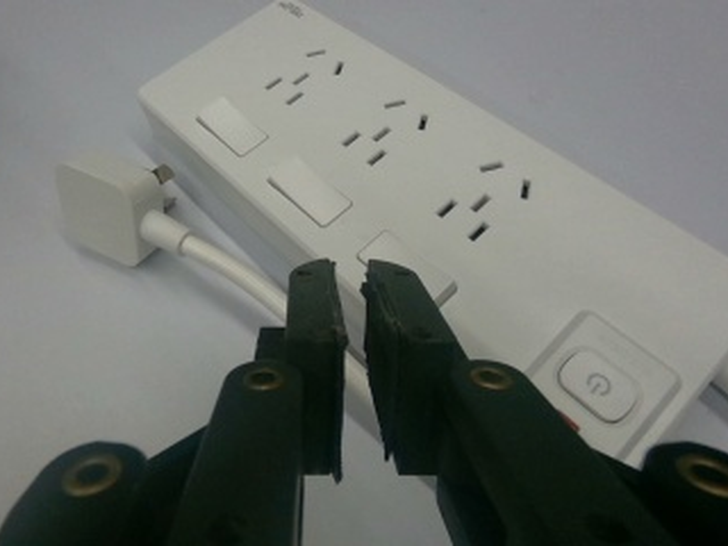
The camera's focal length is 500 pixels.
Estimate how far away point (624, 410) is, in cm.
12.2
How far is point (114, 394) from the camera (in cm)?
16.8
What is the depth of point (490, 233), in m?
0.15
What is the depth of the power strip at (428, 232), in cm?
17.1
